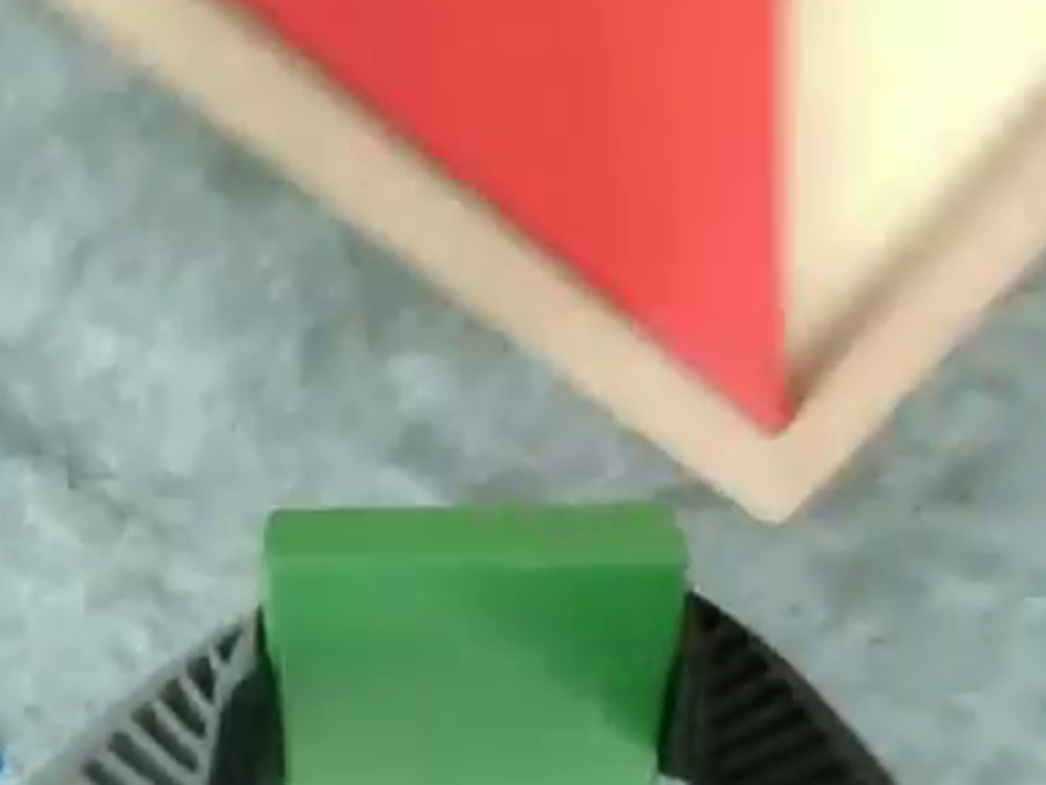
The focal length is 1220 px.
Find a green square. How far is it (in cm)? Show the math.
Pixel: (474, 658)
Edge pixels: (281, 686), (665, 679)
Size in pixels = √((665 - 281)² + (686 - 679)²) = 384 px
Physical size ≈ 3.8 cm
Distance = focal length · physical size / size in pixels = 1220 · 3.8 / 384 = 12.1 cm
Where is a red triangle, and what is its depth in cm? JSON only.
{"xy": [563, 28], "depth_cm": 14.1}
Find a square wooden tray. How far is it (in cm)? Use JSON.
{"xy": [1012, 1], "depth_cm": 14.9}
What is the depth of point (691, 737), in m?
0.108
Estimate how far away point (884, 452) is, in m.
0.173
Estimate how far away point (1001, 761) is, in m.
0.193
